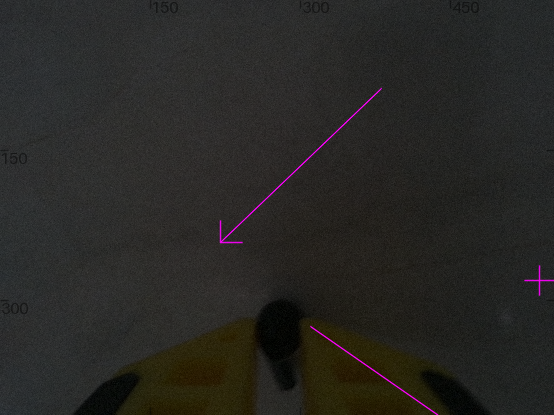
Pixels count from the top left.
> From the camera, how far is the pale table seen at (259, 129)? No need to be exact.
8 centimeters
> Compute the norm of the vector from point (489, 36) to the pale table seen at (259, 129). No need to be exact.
5 centimeters
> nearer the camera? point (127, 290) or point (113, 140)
point (113, 140)
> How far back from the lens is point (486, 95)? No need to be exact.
7 centimeters
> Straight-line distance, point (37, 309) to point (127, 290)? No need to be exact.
6 centimeters
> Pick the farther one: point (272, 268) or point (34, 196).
point (34, 196)
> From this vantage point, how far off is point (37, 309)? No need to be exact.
15 centimeters
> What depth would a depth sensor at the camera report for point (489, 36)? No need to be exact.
6 centimeters
